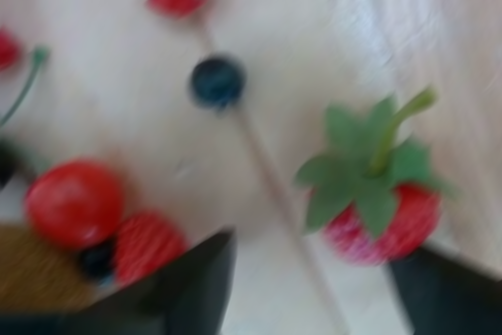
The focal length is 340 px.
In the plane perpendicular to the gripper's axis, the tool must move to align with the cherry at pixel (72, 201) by 2.6 inches to the left and 0.8 inches up.
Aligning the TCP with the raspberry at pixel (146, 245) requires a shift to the left.
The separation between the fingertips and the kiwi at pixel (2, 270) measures 3.4 inches.
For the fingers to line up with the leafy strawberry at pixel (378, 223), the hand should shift 0.4 inches to the right.
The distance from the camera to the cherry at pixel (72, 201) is 3.5 inches.
